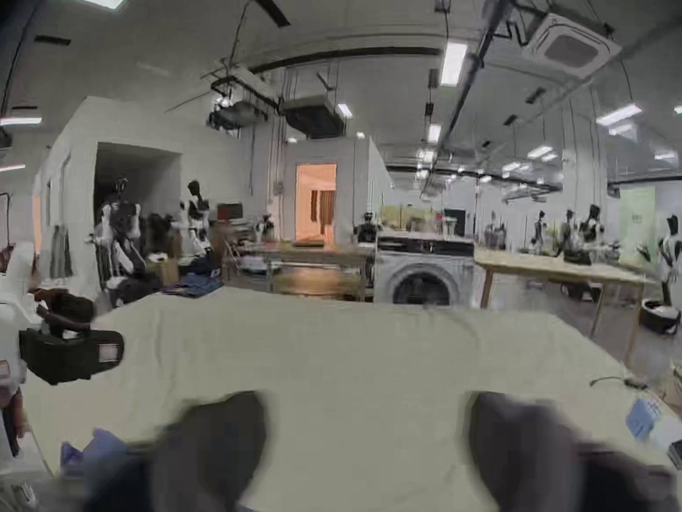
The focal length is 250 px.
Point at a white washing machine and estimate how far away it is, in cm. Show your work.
Position in the image: (420, 267)
Edges: (374, 266), (473, 271)
Size in pixels = sqrt((473 - 374)^2 + (271 - 266)^2) = 99 px
Real size ≈ 57.7 cm
Distance from the camera = focal length * real size / size in pixels = 250 * 57.7 / 99 = 145.7 cm
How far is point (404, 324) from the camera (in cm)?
86.9
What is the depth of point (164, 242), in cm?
361.4
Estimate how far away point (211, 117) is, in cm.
425.2
